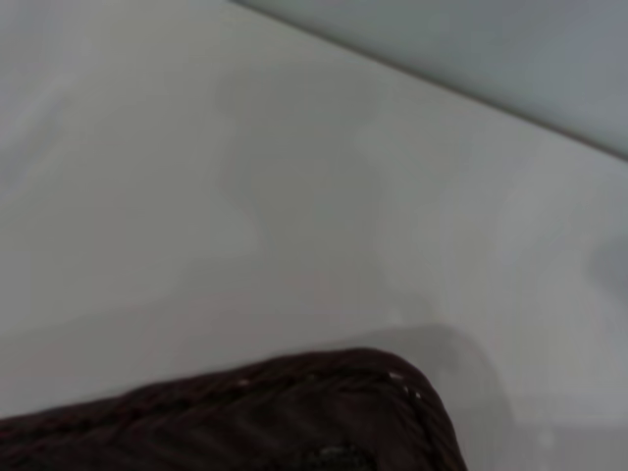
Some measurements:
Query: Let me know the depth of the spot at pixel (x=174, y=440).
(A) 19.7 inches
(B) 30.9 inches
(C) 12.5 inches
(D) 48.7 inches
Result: (C)
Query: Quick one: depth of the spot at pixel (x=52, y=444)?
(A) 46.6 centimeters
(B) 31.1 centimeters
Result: (B)
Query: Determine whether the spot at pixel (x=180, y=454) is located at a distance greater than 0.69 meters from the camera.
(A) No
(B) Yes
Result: (A)
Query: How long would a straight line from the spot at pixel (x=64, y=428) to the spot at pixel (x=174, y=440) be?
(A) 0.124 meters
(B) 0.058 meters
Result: (B)
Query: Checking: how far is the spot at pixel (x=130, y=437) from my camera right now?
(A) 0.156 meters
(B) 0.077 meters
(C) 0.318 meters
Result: (C)
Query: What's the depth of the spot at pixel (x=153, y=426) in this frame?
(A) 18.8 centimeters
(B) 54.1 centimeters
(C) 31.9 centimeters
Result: (C)
